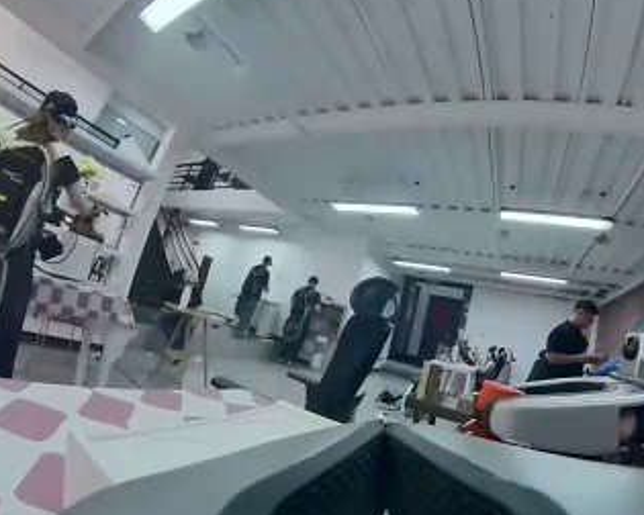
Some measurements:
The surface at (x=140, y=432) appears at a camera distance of 0.2 meters.
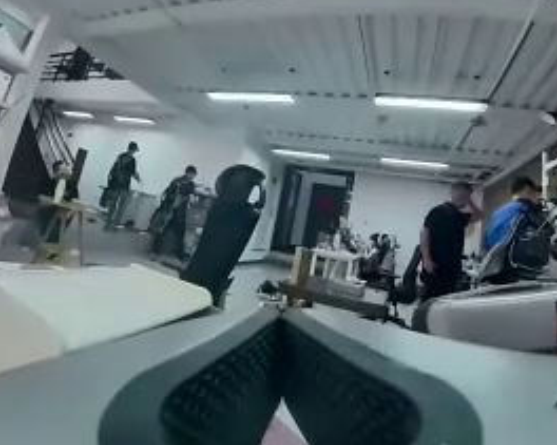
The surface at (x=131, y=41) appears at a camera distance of 3.5 meters.
